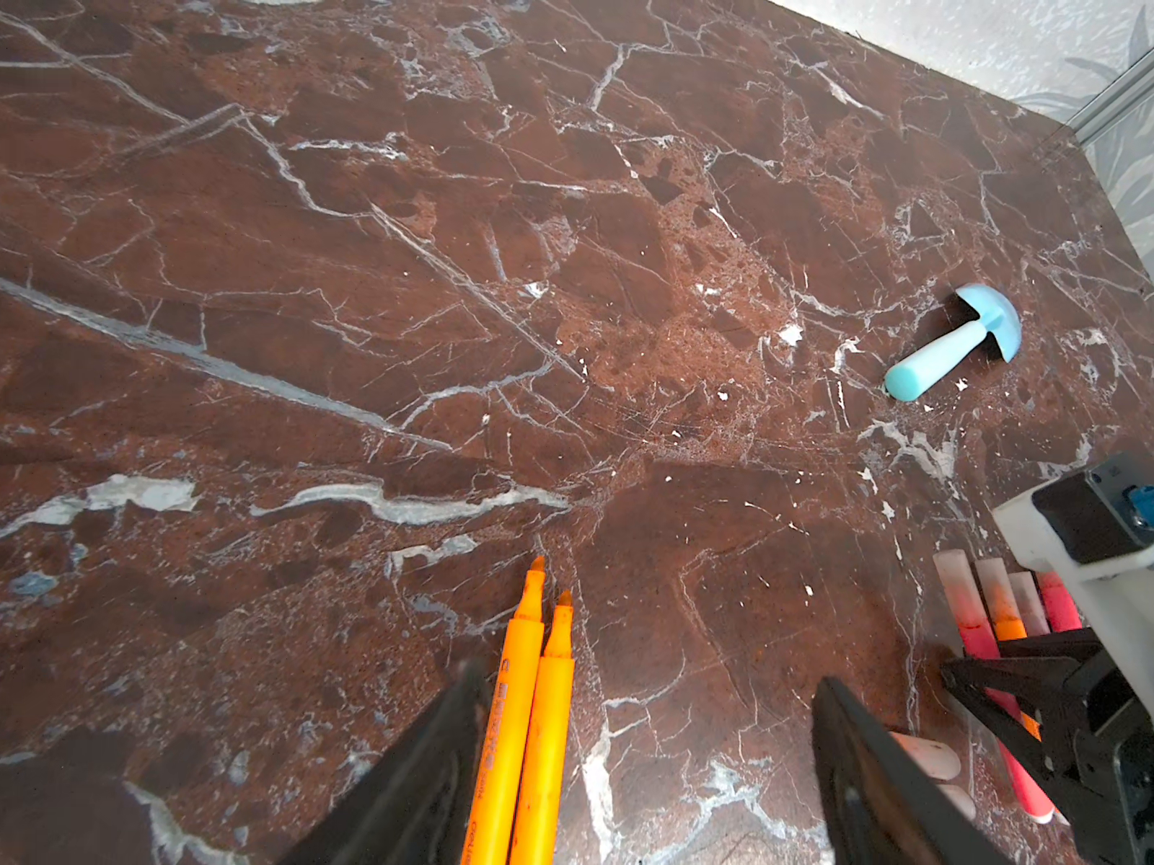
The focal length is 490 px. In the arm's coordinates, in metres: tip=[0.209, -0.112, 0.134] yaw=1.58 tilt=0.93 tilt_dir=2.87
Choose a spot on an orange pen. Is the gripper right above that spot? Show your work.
Orange pen: at (505, 737)
Spot straight below the gripper: (536, 685)
Offset right in the picture: about -0.011 m
Offset up in the picture: about -0.016 m
Picture right, in the arm's axes = (cos(yaw), sin(yaw)) = (cos(1.58), sin(1.58)) = (-0.009, 1.000)
Picture up, in the arm's axes = (-sin(yaw), cos(yaw)) = (-1.000, -0.009)
Move = offset right * picture right + offset up * picture up = -0.011 * (-0.009, 1.000) + (-0.016) * (-1.000, -0.009) = (0.016, -0.011) m
New position = tip + move = (0.209, -0.112) + (0.016, -0.011) = (0.225, -0.123) m
Length of the move = sqrt(0.016^2 + (-0.011)^2) = 0.019 m
Lined up (within 0.02 m)? 0.019 < 0.02, so yes
